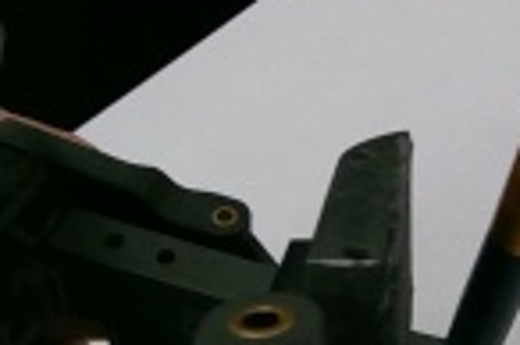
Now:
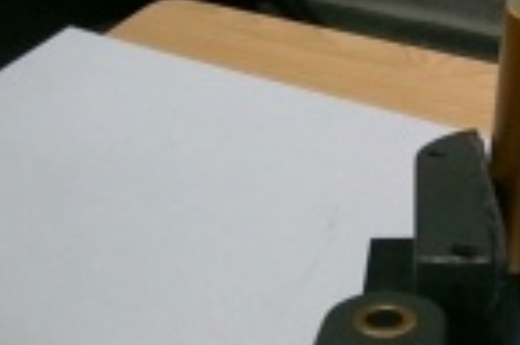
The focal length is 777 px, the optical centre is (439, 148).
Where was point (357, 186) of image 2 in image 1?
out of view
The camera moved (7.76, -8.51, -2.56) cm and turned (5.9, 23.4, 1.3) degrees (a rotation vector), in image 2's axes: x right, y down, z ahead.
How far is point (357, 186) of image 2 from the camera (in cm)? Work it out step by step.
Same point in image 1: out of view, so can't triangulate
Depth by eye ~ 43.6 cm
